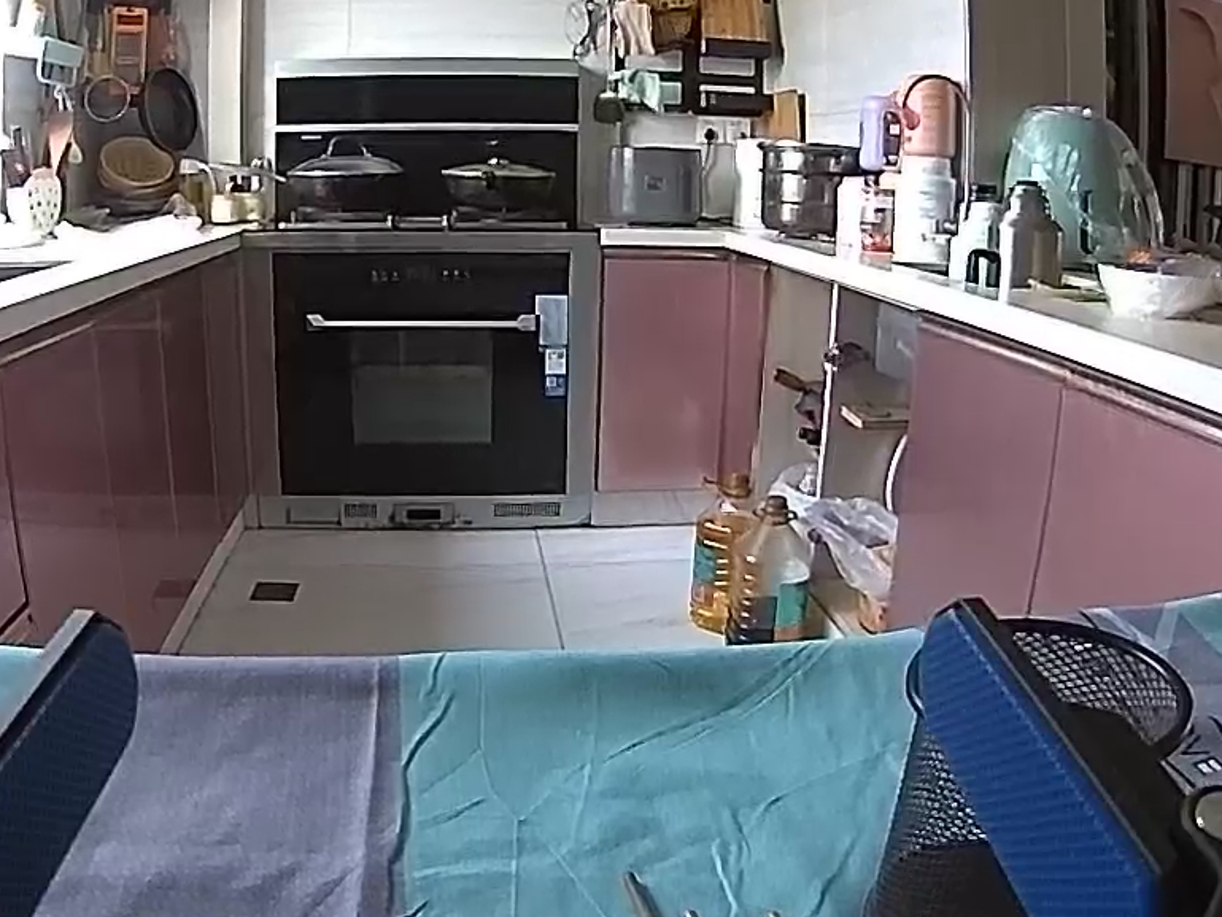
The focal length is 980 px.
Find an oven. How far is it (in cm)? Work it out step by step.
Position in the image: (434, 361)
Edges: (274, 378), (595, 378)
Size in the image = 595 - 274 = 321 px
True size ~ 82.2 cm
Distance = focal length * true size / size in the image = 980 * 82.2 / 321 = 251.0 cm
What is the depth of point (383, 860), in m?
0.300
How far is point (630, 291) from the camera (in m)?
2.465
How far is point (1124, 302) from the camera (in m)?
1.079
